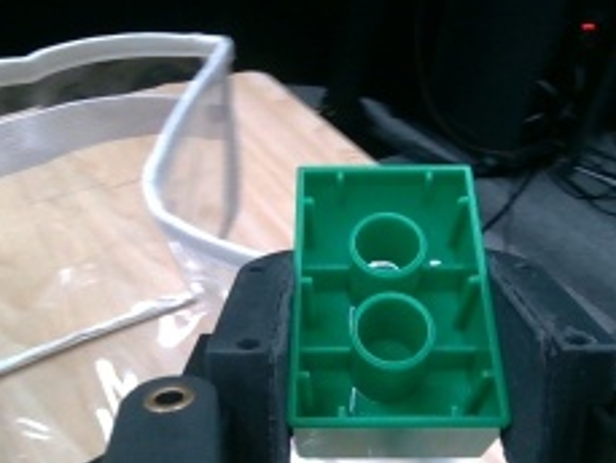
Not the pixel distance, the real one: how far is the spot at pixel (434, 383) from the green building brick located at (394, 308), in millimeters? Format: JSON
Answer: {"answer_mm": 14}
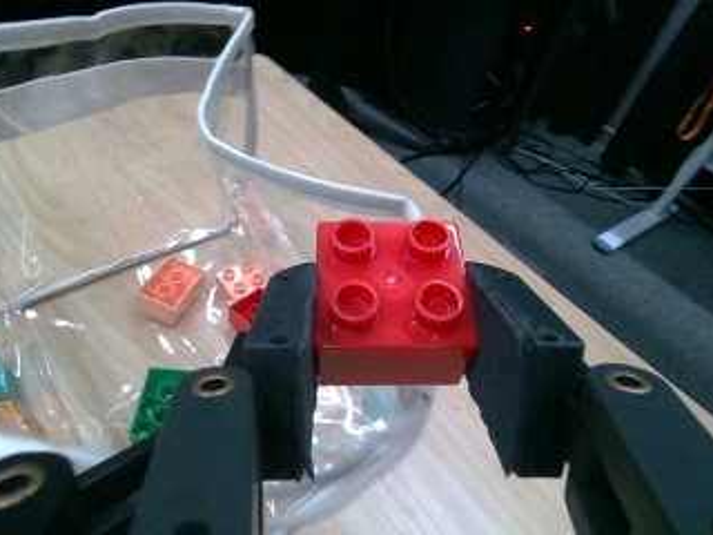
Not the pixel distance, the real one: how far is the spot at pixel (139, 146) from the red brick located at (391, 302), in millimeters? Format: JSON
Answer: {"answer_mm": 487}
